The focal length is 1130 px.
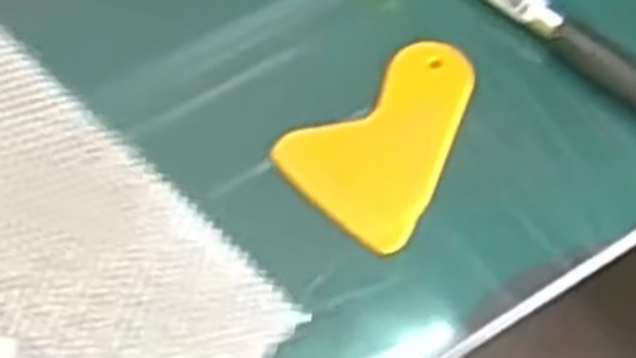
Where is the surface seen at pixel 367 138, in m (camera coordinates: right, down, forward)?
(0.022, -0.018, 0.502)

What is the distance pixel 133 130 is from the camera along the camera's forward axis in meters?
1.072

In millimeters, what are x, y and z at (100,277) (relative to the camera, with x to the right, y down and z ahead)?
(-89, 40, 472)

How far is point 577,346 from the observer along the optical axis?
1192 millimetres

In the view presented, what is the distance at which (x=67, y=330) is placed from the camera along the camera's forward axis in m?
0.462

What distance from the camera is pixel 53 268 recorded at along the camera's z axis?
1.548 feet

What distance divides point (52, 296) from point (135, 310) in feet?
0.111

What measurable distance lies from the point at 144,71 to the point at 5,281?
0.597 meters

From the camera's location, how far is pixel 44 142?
19.59 inches

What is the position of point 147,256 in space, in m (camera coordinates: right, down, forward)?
(-0.071, 0.032, 0.477)

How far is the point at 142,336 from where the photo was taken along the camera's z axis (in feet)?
1.516

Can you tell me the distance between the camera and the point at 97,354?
45.8cm

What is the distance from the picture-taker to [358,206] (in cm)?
48.5

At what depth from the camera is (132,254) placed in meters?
0.477

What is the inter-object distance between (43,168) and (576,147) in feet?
1.538
